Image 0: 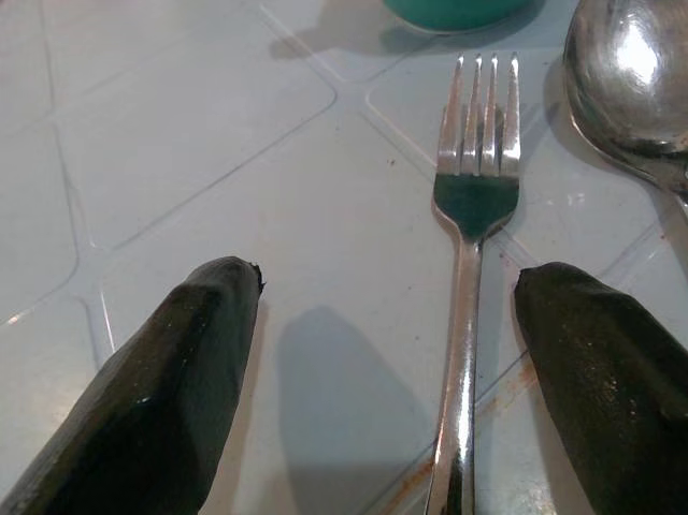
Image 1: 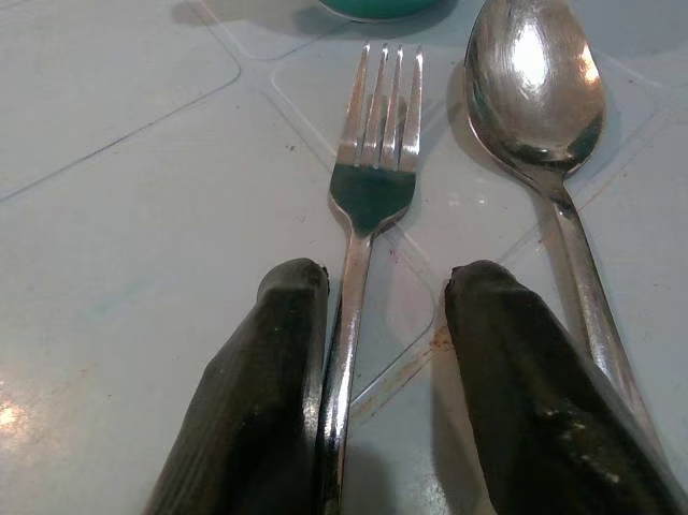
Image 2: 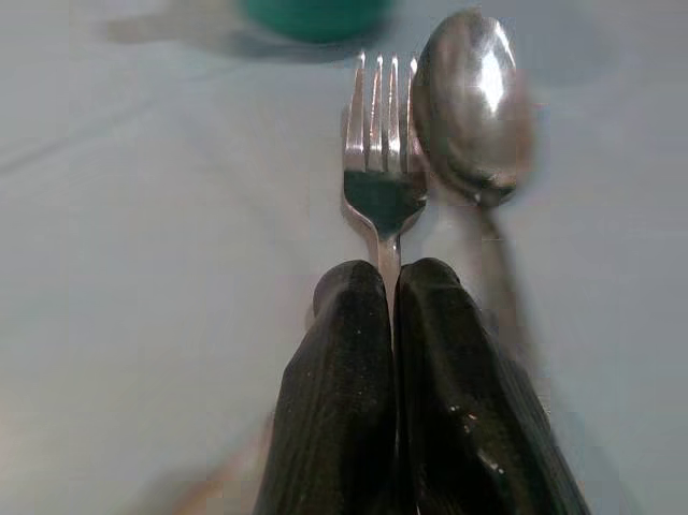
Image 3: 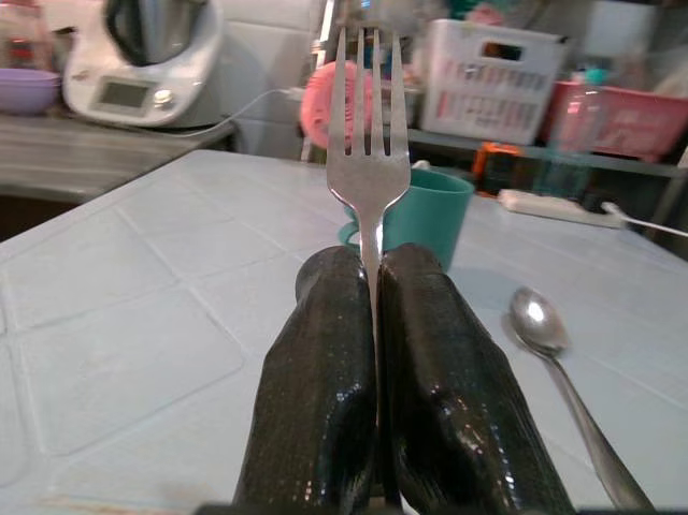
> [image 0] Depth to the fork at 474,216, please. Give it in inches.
4.6 inches
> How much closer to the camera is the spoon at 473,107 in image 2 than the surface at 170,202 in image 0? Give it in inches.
1.0 inches
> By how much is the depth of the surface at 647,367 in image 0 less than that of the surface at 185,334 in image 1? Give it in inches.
1.4 inches
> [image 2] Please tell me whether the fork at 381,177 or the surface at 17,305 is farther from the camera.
the fork at 381,177
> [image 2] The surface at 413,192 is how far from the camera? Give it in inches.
4.8 inches
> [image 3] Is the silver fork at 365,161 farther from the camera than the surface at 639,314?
no
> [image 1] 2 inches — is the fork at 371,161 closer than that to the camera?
no
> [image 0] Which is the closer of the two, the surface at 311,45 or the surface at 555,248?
the surface at 555,248
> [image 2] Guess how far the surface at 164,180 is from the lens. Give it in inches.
4.9 inches
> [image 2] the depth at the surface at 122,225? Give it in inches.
4.5 inches
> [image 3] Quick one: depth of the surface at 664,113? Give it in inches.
31.6 inches
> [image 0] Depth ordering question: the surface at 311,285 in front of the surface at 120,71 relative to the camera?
yes
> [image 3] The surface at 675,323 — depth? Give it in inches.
15.1 inches
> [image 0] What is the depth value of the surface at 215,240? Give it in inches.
5.3 inches
